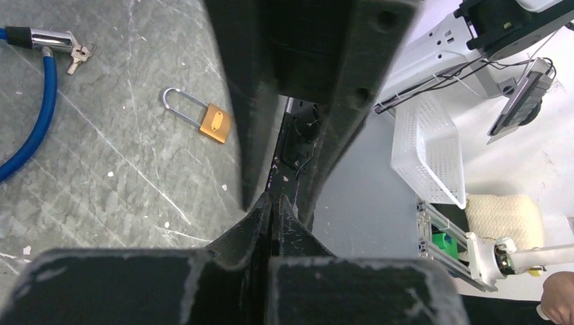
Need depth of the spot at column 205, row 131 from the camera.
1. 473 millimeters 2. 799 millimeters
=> 1. 473 millimeters
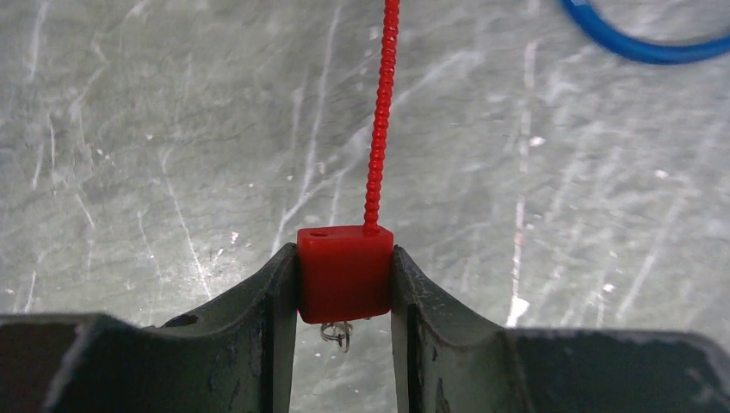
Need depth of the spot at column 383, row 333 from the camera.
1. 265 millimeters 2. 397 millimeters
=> 1. 265 millimeters
